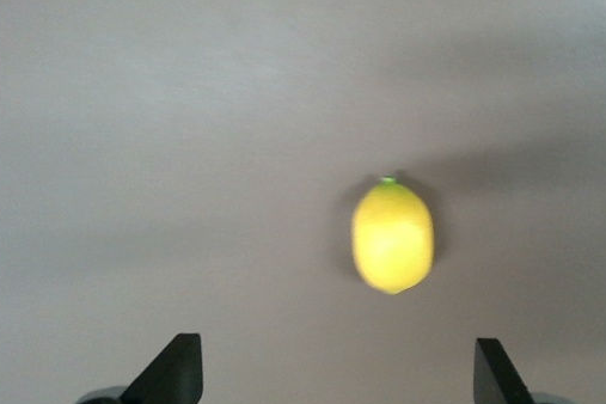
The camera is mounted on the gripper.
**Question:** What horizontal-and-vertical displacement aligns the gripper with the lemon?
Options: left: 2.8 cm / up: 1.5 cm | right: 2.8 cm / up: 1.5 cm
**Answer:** right: 2.8 cm / up: 1.5 cm

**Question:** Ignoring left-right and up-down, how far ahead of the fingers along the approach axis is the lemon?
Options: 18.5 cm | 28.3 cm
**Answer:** 18.5 cm

